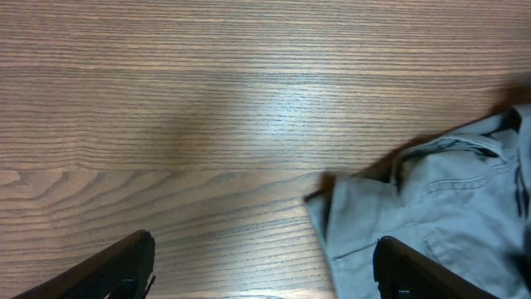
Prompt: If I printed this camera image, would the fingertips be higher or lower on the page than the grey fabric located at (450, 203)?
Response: Lower

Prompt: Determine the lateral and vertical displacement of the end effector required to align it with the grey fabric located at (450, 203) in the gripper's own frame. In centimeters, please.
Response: Right 18.3 centimetres, down 9.1 centimetres

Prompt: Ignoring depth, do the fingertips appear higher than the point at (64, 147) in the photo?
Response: No

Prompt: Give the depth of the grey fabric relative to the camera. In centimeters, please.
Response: 26.4 centimetres

